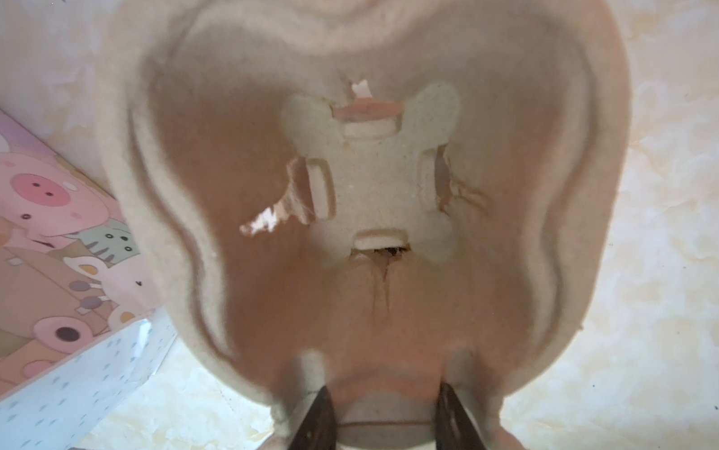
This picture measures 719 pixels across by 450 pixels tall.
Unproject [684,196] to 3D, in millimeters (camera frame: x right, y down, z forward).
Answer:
(200, -16, 169)

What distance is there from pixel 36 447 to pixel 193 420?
0.129 meters

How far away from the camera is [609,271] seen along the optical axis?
187 mm

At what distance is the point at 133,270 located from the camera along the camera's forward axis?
0.201 metres

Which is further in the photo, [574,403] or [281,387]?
[574,403]

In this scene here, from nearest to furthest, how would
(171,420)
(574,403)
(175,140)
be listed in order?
(175,140) → (574,403) → (171,420)

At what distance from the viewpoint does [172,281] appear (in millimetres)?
76

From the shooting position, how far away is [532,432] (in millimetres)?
222

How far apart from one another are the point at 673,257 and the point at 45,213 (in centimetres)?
39.0

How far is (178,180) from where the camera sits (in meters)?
0.071

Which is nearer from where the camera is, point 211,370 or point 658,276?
point 211,370

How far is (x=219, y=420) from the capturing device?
273 millimetres

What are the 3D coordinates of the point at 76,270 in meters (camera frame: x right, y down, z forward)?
(-0.155, 0.023, 0.181)

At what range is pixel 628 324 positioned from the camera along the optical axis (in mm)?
192

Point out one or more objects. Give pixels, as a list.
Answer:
- pulp cup carrier (369,181)

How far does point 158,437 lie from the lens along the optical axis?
0.290 meters

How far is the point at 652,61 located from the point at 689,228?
0.099 meters

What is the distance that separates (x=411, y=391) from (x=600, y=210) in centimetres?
6.4
